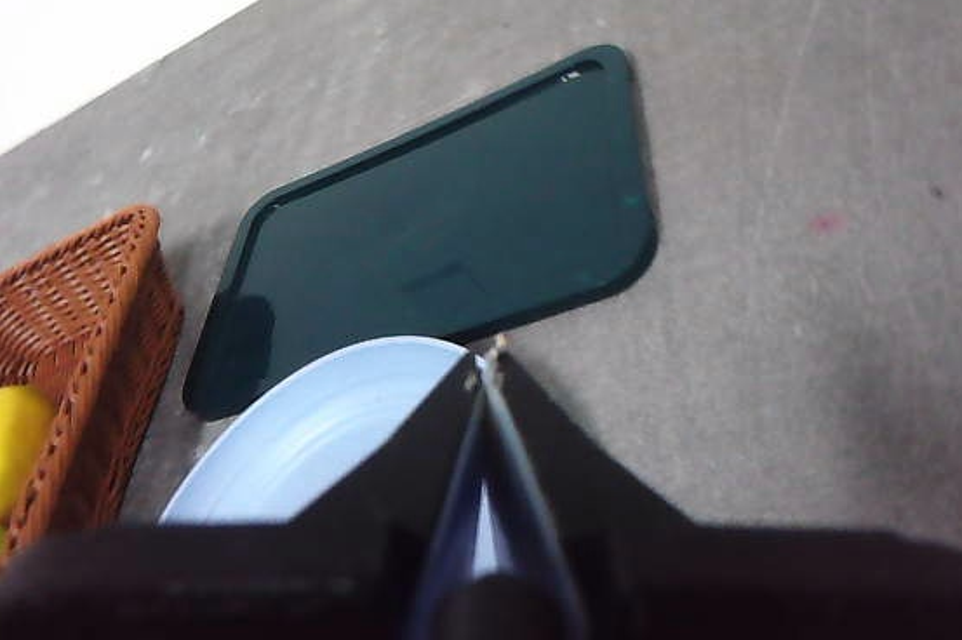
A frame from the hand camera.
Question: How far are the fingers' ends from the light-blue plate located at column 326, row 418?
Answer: 247 millimetres

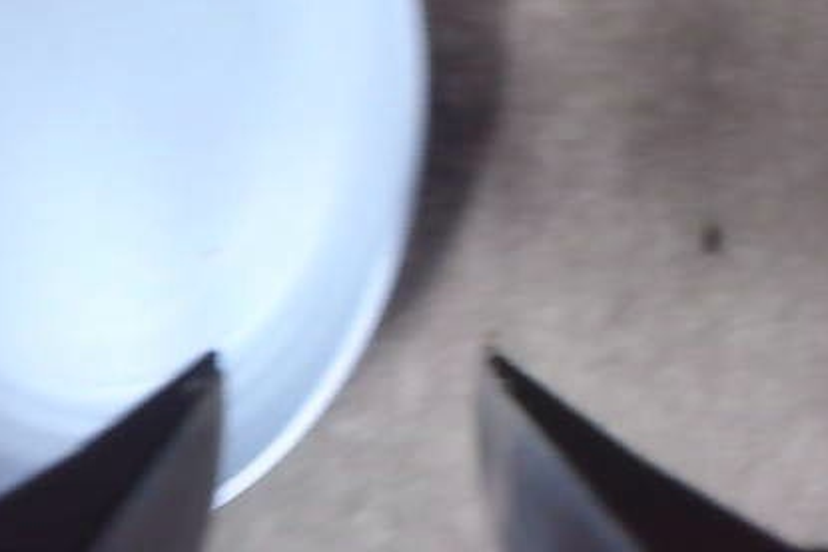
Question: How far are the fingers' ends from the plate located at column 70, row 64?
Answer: 143 millimetres

